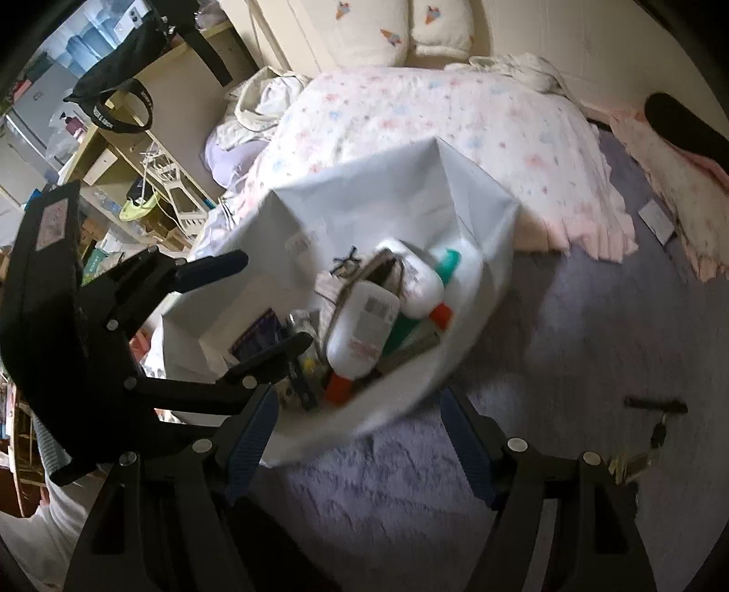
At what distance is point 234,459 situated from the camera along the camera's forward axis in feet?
0.229

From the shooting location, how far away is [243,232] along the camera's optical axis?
0.262m

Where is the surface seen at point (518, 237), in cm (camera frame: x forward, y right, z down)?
(30.3, 20.0, -9.9)

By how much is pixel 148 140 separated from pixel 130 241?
108.3 centimetres

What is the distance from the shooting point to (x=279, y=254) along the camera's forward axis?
30.4 cm

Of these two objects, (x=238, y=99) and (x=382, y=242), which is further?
(x=238, y=99)

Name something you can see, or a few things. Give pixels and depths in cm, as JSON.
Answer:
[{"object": "rug", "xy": [570, 328], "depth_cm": 26.3}]

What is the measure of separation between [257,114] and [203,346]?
51.0 centimetres

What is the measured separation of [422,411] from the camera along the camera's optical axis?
0.277m

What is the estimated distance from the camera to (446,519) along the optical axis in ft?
0.741

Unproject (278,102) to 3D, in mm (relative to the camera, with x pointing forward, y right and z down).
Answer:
(466, -179, -472)

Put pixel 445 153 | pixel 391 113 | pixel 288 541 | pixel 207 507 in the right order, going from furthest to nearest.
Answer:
pixel 391 113
pixel 288 541
pixel 445 153
pixel 207 507

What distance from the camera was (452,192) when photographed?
25.8cm

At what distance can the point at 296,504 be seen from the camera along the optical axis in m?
0.271

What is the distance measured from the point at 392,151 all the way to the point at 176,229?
3.319 ft

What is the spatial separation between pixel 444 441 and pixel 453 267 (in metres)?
0.201

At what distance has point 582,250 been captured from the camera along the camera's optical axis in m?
0.277

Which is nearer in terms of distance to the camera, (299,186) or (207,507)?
(207,507)
